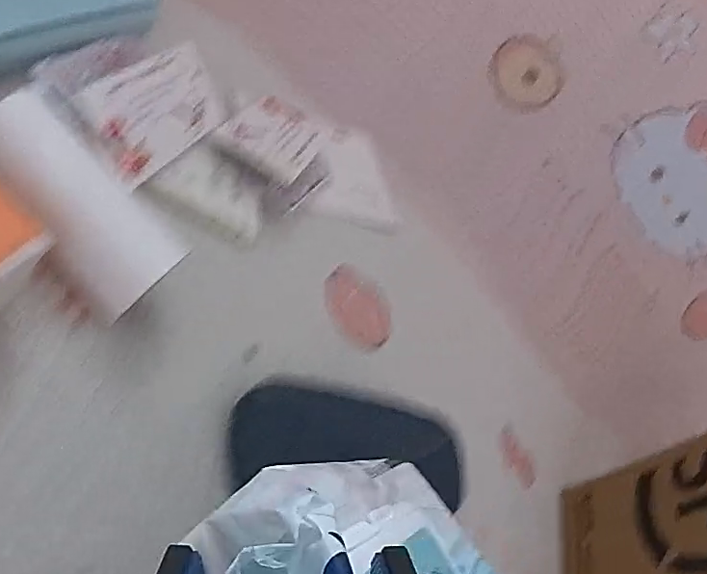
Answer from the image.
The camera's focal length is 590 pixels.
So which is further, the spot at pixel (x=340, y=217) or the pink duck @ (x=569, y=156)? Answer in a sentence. This image doesn't seem to have a pink duck in it.
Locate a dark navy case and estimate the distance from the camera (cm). (x=342, y=431), 25.9 centimeters
